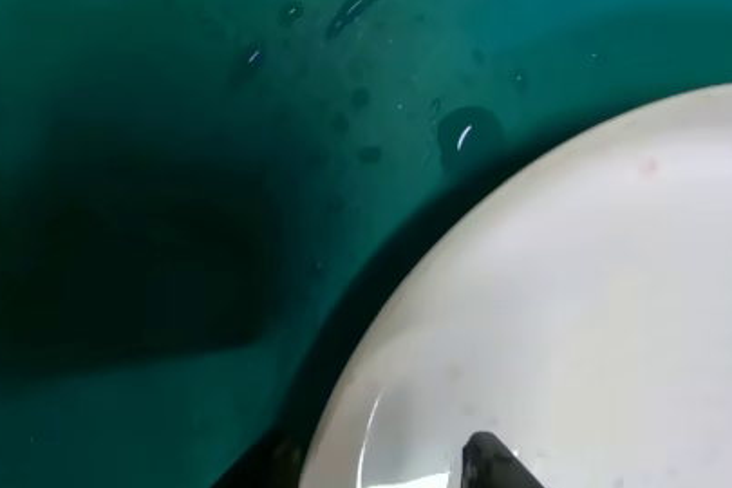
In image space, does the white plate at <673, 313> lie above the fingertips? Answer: yes
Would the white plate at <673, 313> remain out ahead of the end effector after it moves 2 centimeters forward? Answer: yes
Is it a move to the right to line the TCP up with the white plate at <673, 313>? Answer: yes
